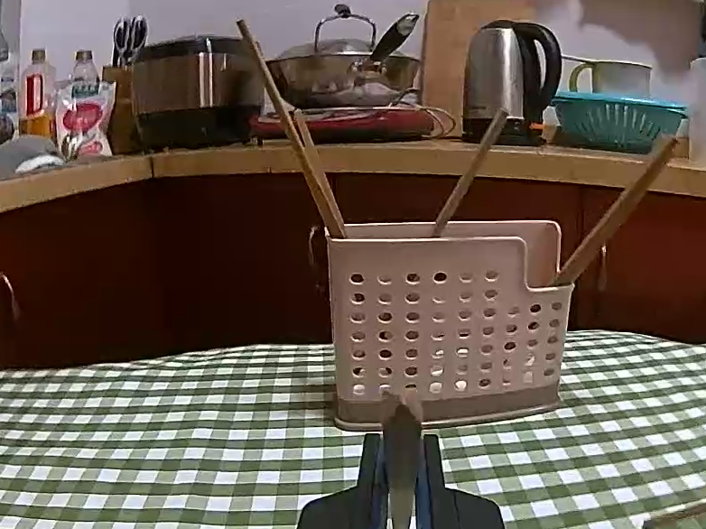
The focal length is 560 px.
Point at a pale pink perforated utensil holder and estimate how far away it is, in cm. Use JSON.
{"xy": [448, 329], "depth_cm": 39.7}
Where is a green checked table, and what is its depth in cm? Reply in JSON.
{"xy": [41, 501], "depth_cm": 30.2}
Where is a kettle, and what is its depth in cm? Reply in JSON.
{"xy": [506, 81], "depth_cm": 89.2}
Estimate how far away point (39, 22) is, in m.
1.073
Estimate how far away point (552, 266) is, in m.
0.444
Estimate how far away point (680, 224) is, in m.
0.702
